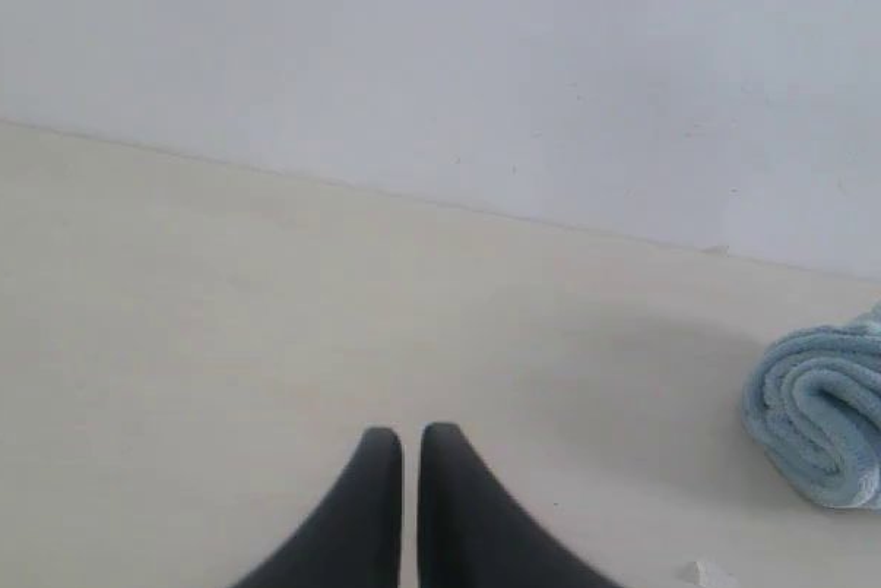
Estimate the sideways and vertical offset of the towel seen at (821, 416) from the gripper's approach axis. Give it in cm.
Right: 21.2 cm / down: 10.8 cm

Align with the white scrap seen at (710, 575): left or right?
Right

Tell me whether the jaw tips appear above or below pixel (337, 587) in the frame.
Above

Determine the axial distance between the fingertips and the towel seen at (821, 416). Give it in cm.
About 23.5 cm

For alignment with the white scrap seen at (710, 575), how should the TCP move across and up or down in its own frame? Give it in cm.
Right: 14.3 cm / down: 16.7 cm

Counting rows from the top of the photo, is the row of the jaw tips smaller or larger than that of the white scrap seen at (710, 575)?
Smaller

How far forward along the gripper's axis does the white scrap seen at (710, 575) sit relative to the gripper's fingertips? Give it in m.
About 0.184 m

